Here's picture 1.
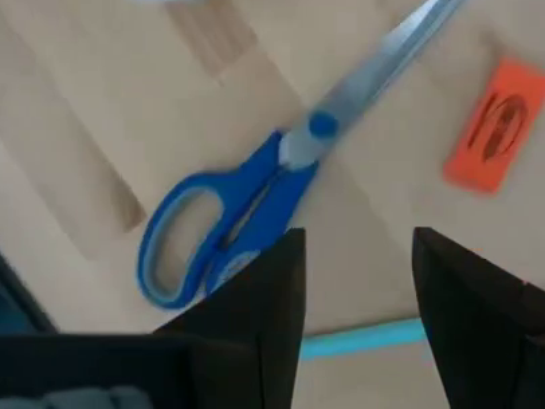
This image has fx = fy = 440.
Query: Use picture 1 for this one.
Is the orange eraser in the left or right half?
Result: right
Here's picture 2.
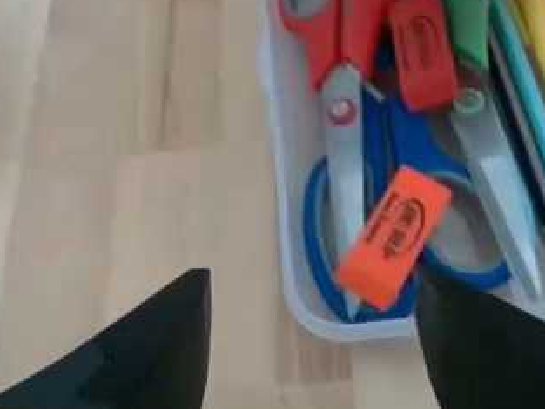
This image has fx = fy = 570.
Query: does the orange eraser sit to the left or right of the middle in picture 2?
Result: right
